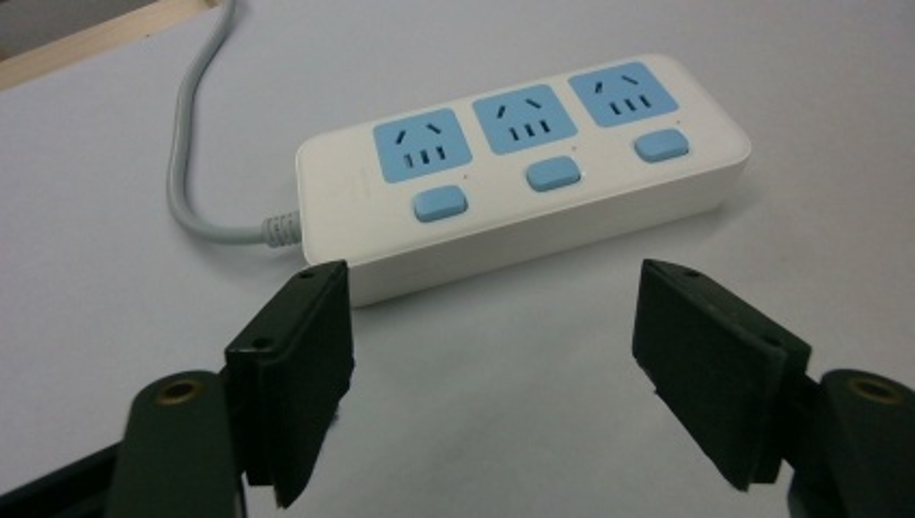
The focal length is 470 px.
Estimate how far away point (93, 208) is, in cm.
22.4
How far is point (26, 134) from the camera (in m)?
0.262
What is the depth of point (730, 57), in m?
0.244
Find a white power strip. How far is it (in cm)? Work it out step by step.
Position in the image: (462, 188)
Opposite edges: (303, 231), (725, 114)
Span in pixels = sqrt((725 - 303)^2 + (231 - 114)^2) = 438 px
Physical span: about 16.4 cm
Depth = focal length * physical span / span in pixels = 470 * 16.4 / 438 = 17.6 cm
